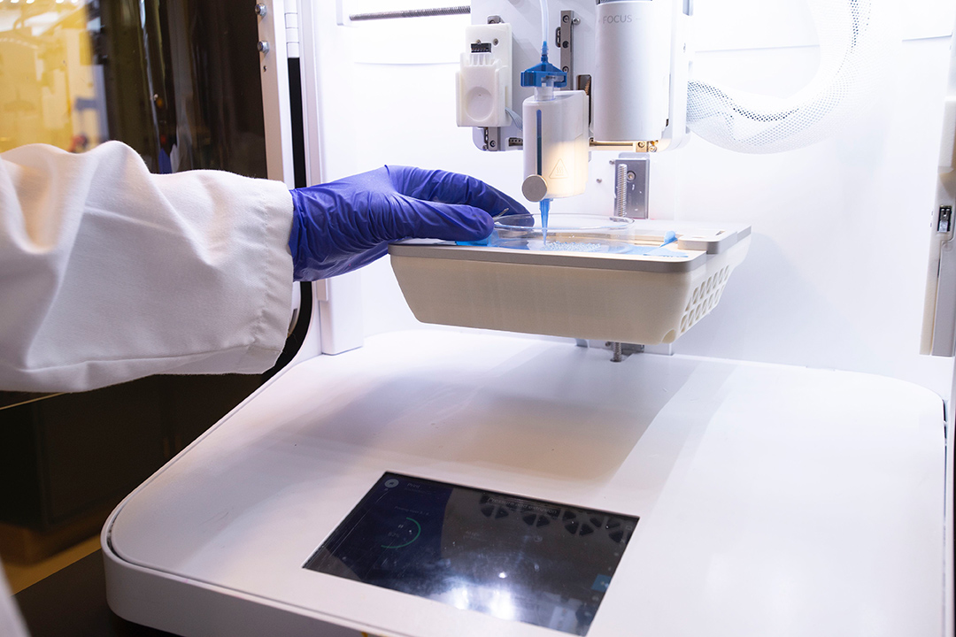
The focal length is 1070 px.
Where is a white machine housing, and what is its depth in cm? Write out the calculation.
Position in the image: (485, 76)
Edge pixels: (480, 125), (490, 24)
Span in pixels = √((490 − 480)² + (125 − 24)²) = 101 px
Actual span ≈ 6.9 cm
Distance = focal length × actual span / span in pixels = 1070 × 6.9 / 101 = 73.1 cm
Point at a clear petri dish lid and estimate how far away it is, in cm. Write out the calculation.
Position in the image: (561, 225)
Edge pixels: (494, 225), (631, 225)
Span in pixels = 631 − 494 = 137 px
Actual span ≈ 9.6 cm
Distance = focal length × actual span / span in pixels = 1070 × 9.6 / 137 = 75.0 cm
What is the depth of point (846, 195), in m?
0.808
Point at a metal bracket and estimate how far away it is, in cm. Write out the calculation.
Position in the image: (566, 43)
Edge pixels: (566, 11), (568, 85)
Span in pixels = √((568 − 566)² + (85 − 11)²) = 74 px
Actual span ≈ 4.9 cm
Distance = focal length × actual span / span in pixels = 1070 × 4.9 / 74 = 70.9 cm
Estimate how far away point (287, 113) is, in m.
0.841
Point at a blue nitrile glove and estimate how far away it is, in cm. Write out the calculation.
Position in the image: (386, 216)
Edge pixels: (289, 237), (512, 199)
Span in pixels = √((512 − 289)² + (237 − 199)²) = 226 px
Actual span ≈ 14.8 cm
Distance = focal length × actual span / span in pixels = 1070 × 14.8 / 226 = 70.1 cm
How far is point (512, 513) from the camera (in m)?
0.606
